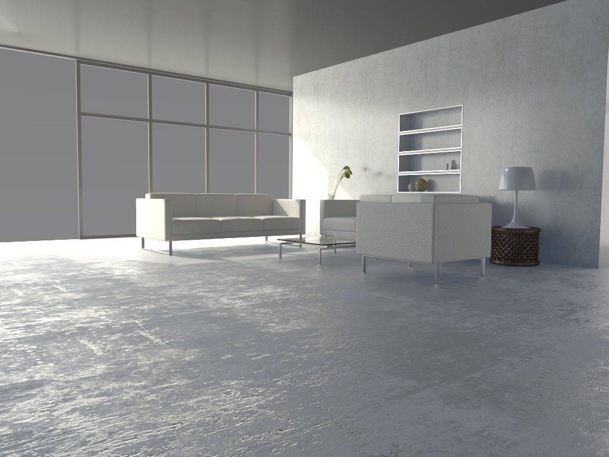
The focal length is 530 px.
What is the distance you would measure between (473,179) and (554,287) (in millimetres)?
2246

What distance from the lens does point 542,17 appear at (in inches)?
204

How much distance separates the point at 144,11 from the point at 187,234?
2.32 m

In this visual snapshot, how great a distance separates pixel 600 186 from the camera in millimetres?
4799

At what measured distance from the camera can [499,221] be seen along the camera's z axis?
5.59 m

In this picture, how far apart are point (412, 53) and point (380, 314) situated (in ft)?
14.8

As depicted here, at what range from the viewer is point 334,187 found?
25.0 ft

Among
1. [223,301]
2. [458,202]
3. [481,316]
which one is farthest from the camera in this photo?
[458,202]

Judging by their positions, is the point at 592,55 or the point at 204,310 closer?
the point at 204,310

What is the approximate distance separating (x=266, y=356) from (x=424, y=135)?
507cm

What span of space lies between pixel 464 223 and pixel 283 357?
2399mm

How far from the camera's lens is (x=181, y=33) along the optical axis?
611 centimetres

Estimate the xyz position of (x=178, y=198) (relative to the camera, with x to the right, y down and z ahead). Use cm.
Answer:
(-148, -35, 620)

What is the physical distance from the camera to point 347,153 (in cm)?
738

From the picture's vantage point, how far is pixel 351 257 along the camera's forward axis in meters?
5.47

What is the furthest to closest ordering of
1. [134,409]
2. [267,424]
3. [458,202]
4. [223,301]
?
1. [458,202]
2. [223,301]
3. [134,409]
4. [267,424]

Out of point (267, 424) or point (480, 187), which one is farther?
point (480, 187)

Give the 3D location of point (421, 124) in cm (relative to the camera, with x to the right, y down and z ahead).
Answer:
(147, -131, 663)

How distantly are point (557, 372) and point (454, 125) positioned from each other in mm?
4723

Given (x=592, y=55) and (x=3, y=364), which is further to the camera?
(x=592, y=55)

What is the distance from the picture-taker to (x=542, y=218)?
5234 mm

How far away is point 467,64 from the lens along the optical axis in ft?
19.1

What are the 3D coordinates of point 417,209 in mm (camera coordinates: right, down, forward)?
(837, -138, 3899)
